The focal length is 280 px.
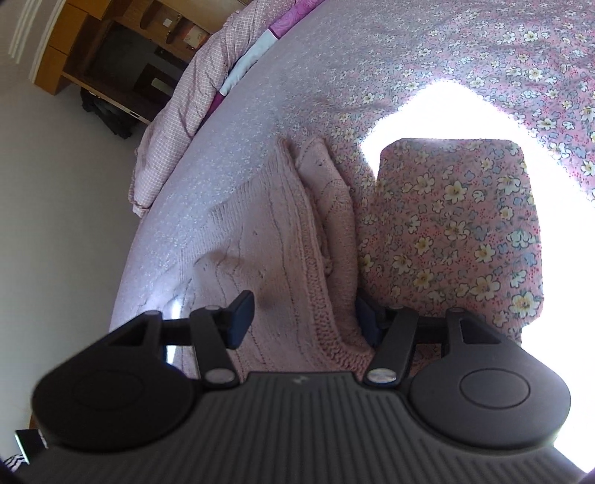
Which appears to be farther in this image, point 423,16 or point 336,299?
point 423,16

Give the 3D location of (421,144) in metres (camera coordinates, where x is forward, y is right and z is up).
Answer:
(0.143, 0.069, 0.052)

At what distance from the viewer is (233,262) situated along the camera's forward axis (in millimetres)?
204

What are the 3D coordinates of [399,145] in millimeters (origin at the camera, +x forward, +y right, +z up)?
(156, 60, 55)

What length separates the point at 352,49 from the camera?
0.911ft

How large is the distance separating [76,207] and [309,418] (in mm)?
2574

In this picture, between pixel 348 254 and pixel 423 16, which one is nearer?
pixel 348 254

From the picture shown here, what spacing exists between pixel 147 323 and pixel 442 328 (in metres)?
0.099

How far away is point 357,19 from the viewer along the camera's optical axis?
318 millimetres

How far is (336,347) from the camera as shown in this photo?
0.116 meters

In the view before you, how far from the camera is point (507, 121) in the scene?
4.24 inches

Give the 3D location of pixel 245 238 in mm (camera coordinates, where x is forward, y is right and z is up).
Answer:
(208, -43, -3)

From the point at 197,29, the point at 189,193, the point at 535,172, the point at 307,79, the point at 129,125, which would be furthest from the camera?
the point at 129,125

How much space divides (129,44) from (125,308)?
3.685 metres

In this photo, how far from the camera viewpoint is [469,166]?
0.118 m

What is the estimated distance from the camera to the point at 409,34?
0.674 feet

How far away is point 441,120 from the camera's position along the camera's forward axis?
0.143 meters

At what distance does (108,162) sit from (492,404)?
318.0 cm

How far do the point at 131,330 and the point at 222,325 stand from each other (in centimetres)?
3.5

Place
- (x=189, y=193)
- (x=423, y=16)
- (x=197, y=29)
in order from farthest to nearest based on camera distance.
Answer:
(x=197, y=29)
(x=189, y=193)
(x=423, y=16)

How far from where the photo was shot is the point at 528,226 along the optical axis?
0.284 feet

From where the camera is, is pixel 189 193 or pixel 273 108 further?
pixel 189 193

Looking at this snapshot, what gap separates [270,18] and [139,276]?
2.911 feet
